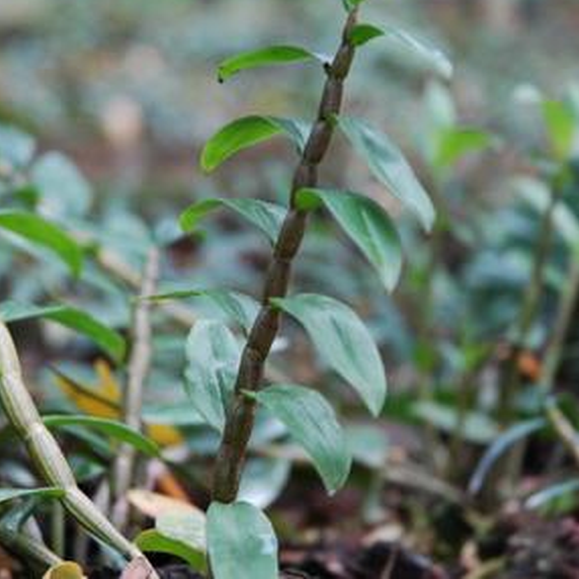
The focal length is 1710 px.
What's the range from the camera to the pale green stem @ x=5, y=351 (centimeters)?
69.0 cm
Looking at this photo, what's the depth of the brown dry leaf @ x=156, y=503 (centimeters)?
77.1 cm
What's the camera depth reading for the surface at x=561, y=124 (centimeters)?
99.6 cm
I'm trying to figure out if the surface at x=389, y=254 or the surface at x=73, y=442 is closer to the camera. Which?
the surface at x=389, y=254
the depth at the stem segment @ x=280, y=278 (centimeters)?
64.6 cm
